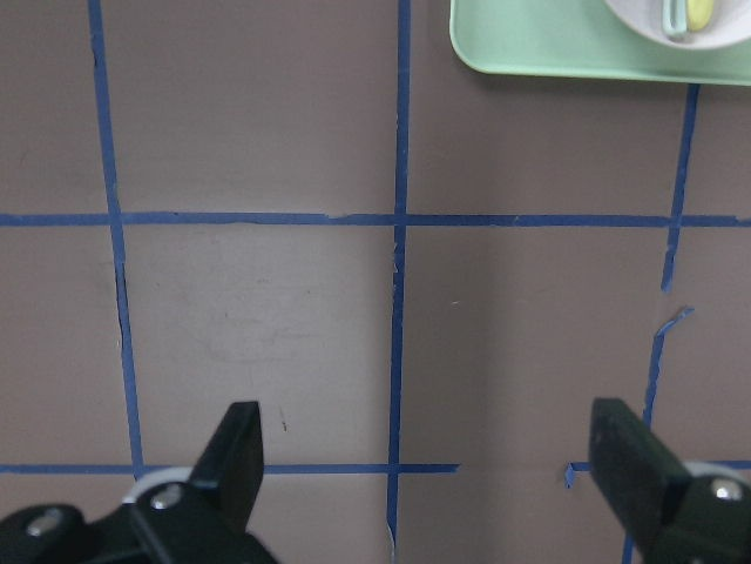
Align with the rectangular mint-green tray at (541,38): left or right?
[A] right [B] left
[A]
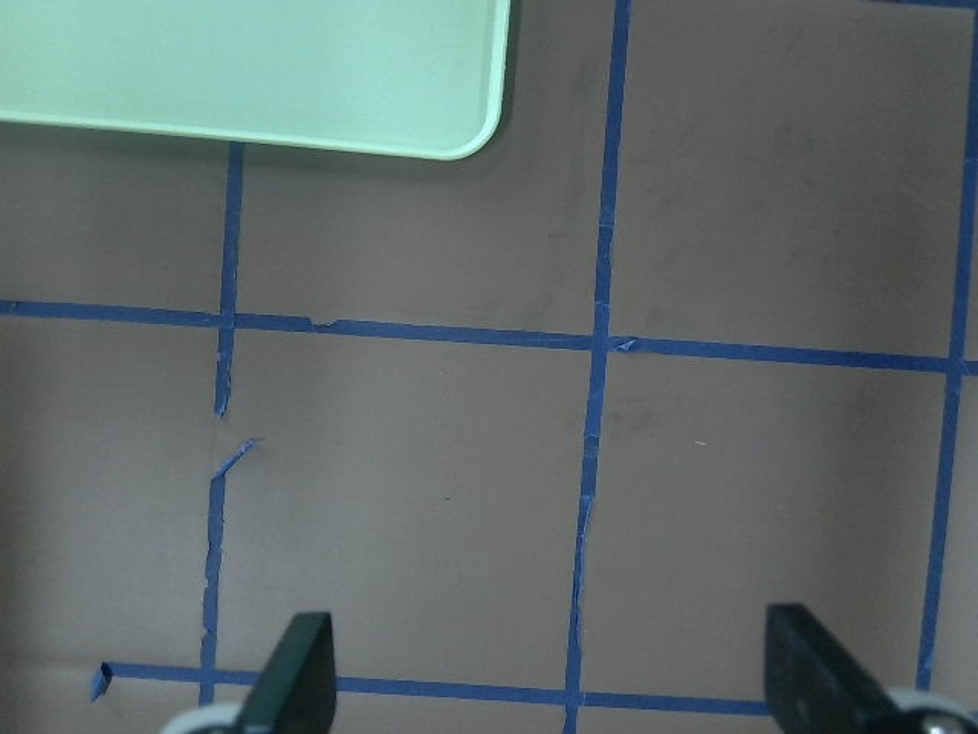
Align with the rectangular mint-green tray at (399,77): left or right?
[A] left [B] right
[A]
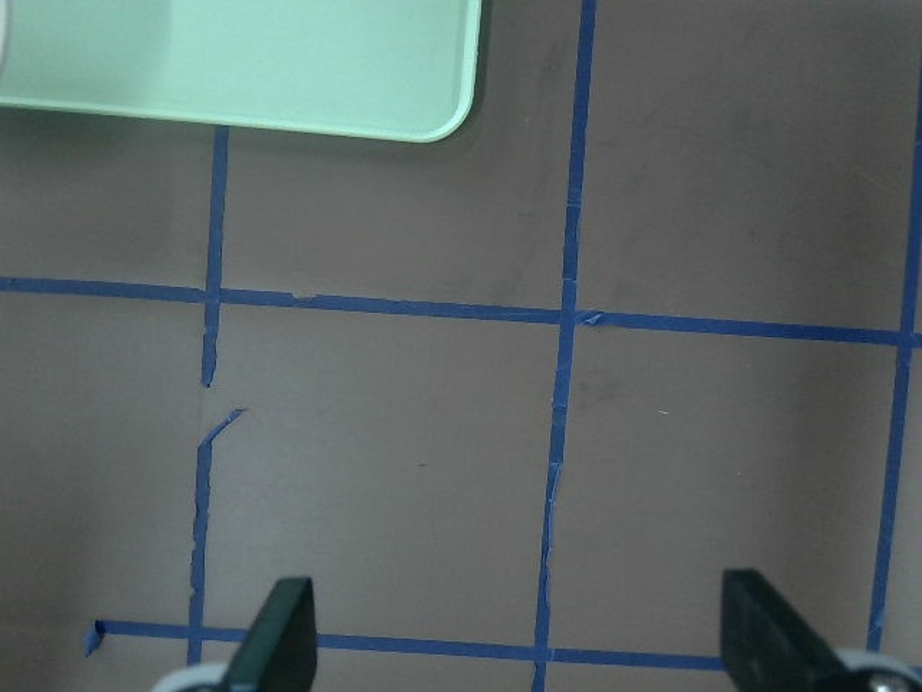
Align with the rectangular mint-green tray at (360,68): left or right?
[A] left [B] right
[A]
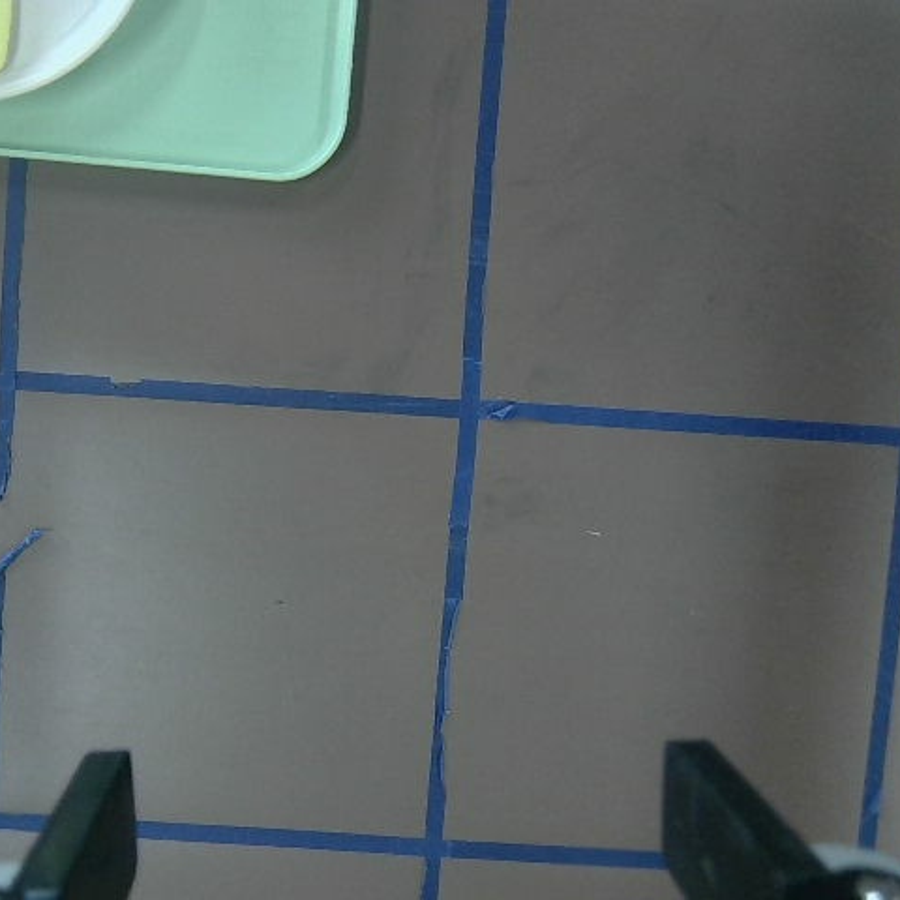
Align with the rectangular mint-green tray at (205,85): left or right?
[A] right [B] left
[B]
